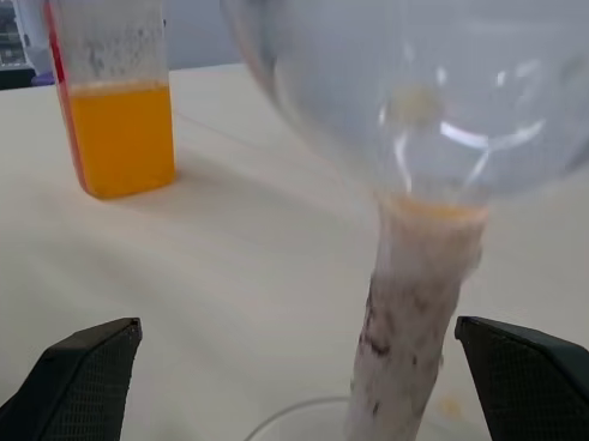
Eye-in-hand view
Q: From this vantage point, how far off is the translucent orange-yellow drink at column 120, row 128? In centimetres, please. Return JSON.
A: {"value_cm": 27.2}
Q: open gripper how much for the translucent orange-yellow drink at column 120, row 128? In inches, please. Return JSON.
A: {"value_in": 2.3}
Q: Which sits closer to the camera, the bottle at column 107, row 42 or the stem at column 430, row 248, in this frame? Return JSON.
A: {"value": "stem"}
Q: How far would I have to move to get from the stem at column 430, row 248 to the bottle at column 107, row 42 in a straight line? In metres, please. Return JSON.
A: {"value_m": 0.244}
